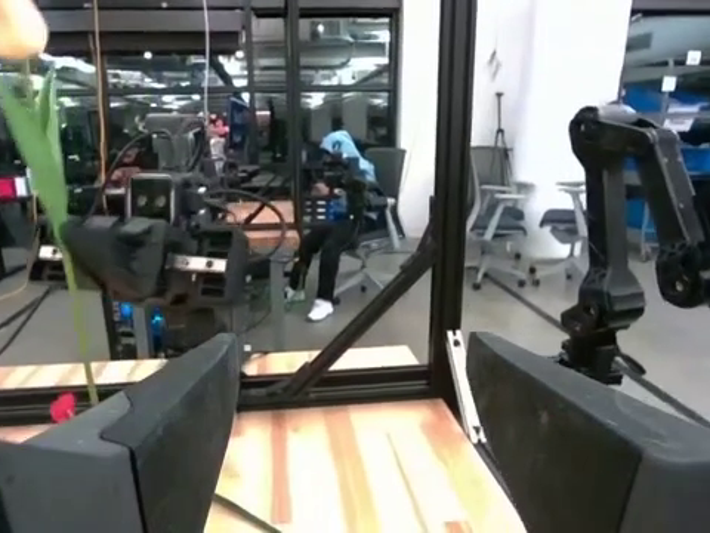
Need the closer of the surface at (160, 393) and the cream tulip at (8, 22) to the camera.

Should be the surface at (160, 393).

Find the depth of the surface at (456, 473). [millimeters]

Close to 560 mm.

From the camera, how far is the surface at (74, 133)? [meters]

Depth: 4.126 m.

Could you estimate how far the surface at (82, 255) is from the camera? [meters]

It's 0.306 m away.

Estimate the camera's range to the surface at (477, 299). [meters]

I'd estimate 3.596 m.

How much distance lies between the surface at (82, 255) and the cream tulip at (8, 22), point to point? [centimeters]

My estimate is 14.0 cm.

